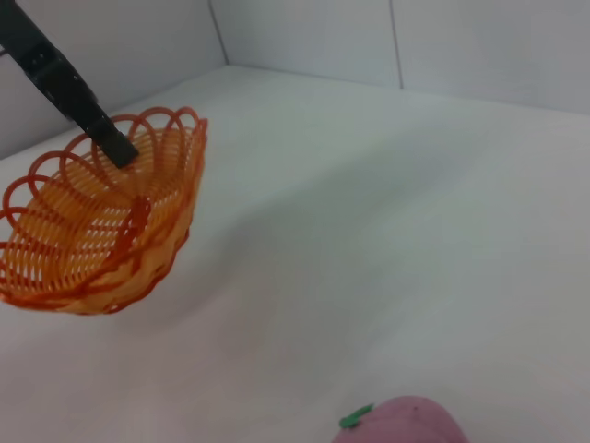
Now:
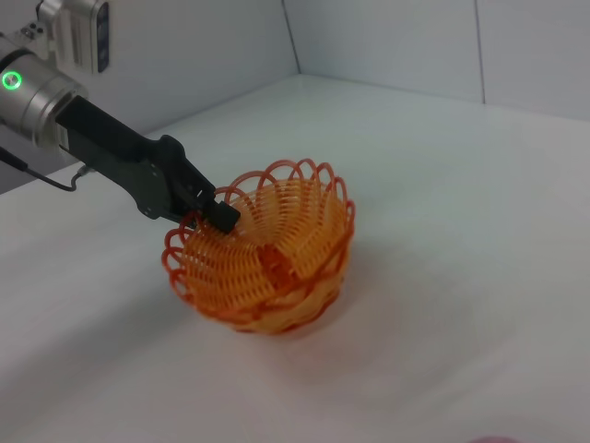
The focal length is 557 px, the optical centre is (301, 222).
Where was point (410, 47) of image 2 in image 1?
[330, 35]
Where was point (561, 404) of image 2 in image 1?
[460, 357]
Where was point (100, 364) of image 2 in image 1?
[22, 358]
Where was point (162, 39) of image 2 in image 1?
[81, 31]
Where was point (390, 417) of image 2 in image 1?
[306, 383]
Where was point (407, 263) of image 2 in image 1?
[326, 240]
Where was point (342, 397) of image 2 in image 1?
[262, 368]
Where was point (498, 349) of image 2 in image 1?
[405, 312]
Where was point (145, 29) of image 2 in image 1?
[62, 21]
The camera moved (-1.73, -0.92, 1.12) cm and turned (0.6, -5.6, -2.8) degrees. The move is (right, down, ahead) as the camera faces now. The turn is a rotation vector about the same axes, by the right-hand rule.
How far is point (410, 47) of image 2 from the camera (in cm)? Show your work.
In image 1: (330, 35)
Lens distortion: small
Without the rotation = (330, 35) rotated by (-0.6, 5.6, 2.8) degrees = (394, 42)
Shift in x = 394 - 410 = -16 px
Pixels from centre = 394 - 301 = 93 px
Depth = (focal length * move right - pixels from centre * move ahead) / shift = (557 * (-1.73) - 93 * 1.12) / (-16) = (-963.61 - 104.16) / (-16) = -1067.77 / (-16) = 66.7 cm
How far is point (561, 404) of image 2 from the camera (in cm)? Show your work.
In image 1: (460, 357)
Lens distortion: small
Without the rotation = (460, 357) rotated by (-0.6, 5.6, 2.8) degrees = (514, 377)
Shift in x = 514 - 561 = -47 px
Pixels from centre = 514 - 301 = 213 px
Depth = (focal length * move right - pixels from centre * move ahead) / shift = (557 * (-1.73) - 213 * 1.12) / (-47) = (-963.61 - 238.56) / (-47) = -1202.17 / (-47) = 25.6 cm
